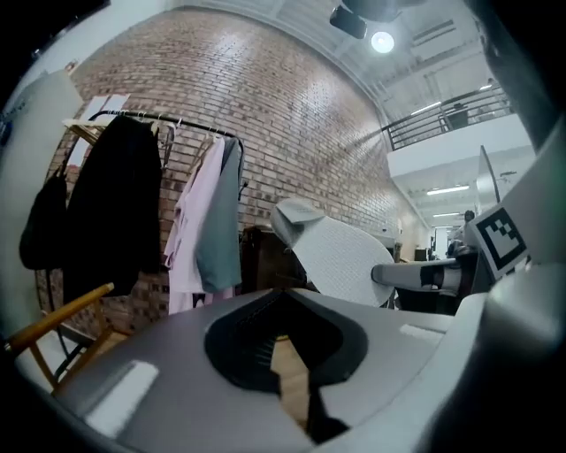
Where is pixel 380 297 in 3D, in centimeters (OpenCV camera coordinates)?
(13.6, 10.2, 14.8)

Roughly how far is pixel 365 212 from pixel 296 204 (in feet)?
5.679

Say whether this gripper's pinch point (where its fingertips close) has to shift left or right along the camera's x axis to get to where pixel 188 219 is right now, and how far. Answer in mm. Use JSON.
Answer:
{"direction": "left", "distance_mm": 270}

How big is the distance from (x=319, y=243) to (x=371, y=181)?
7.195 feet

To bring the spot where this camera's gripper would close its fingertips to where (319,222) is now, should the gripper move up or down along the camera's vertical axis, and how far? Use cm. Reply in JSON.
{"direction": "up", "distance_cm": 5.8}

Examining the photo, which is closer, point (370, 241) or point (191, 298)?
point (370, 241)

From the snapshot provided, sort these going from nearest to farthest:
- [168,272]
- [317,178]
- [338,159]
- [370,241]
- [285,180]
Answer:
[370,241]
[168,272]
[285,180]
[317,178]
[338,159]

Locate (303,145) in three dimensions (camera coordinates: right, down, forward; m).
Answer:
(0.196, -0.753, 1.151)

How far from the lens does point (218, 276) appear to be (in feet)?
1.097

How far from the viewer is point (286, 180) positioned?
3.379 ft

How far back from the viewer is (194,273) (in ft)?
1.019

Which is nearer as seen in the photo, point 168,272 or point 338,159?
point 168,272

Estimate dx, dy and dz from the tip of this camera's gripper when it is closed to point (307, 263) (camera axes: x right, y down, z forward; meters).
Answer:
(0.033, 0.012, 0.110)

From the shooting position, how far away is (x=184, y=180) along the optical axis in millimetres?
672

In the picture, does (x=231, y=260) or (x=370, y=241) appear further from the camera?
(x=231, y=260)

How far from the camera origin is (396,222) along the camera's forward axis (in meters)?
2.369

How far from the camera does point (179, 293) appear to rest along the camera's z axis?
1.253 ft

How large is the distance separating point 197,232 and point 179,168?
63.1cm

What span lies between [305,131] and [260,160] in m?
0.664

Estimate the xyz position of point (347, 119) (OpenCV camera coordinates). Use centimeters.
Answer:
(102.0, -169.1, 168.2)

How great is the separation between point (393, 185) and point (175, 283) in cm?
362.5

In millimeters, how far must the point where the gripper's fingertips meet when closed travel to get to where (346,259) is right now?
119

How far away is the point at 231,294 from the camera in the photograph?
0.432m

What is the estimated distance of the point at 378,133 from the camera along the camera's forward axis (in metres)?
2.396

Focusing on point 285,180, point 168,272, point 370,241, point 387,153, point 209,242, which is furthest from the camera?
point 387,153

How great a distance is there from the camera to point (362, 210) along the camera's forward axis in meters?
1.581

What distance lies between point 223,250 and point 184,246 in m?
0.107
